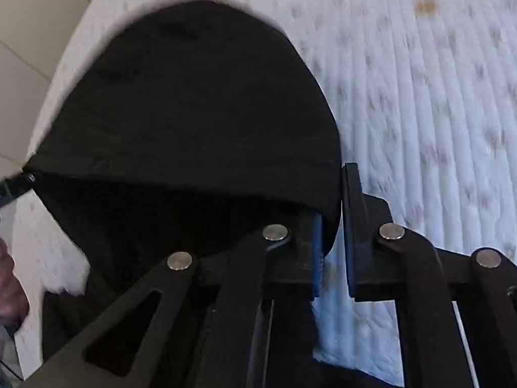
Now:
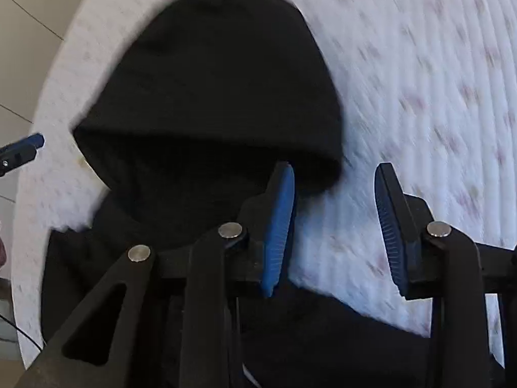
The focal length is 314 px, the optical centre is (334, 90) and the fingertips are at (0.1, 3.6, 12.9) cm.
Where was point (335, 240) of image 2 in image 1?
[358, 315]
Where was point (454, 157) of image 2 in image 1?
[485, 213]
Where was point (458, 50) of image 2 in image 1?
[478, 90]
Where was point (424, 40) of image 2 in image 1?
[440, 82]
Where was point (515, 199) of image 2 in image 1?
out of view
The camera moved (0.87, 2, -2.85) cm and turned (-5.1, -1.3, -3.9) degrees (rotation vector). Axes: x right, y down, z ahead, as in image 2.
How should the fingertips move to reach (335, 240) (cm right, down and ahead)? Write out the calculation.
In image 1: (358, 315)
Lens distortion: too large to triangulate
Depth by eye ≈ 18.4 cm
Right of the camera ≈ 0.0 cm
Down from the camera ≈ 9.6 cm
From the fingertips = (right, down, depth) - fingertips = (0.0, 9.6, 18.4) - (0.1, 3.6, 12.9) = (-0.1, 6.0, 5.5) cm
Is that point where the fingertips would close? no
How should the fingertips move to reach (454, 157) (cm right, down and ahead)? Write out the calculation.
In image 1: (485, 213)
Lens distortion: too large to triangulate
Depth by eye ≈ 18.6 cm
Right of the camera ≈ 7.6 cm
Down from the camera ≈ 4.2 cm
From the fingertips = (right, down, depth) - fingertips = (7.6, 4.2, 18.6) - (0.1, 3.6, 12.9) = (7.5, 0.6, 5.7) cm
Is that point where the fingertips would close? no
